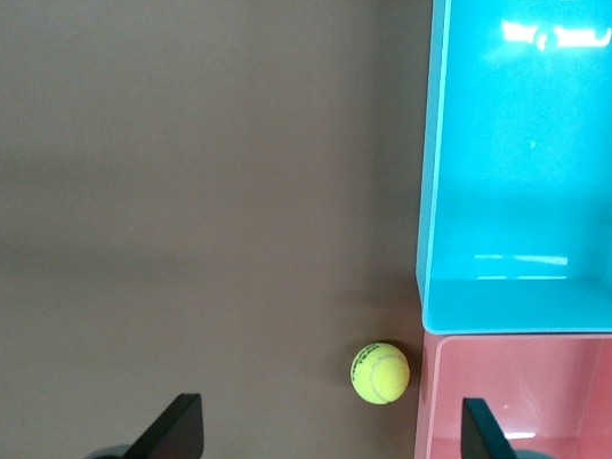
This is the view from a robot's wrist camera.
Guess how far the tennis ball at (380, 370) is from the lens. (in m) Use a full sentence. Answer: The estimated depth of the tennis ball at (380, 370) from the camera is 0.488 m.
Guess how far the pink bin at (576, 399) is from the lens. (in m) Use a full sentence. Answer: The estimated depth of the pink bin at (576, 399) from the camera is 0.564 m.
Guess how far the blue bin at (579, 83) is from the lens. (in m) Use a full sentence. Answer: The estimated depth of the blue bin at (579, 83) from the camera is 0.439 m.
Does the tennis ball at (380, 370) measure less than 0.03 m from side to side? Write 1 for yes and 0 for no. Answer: 0
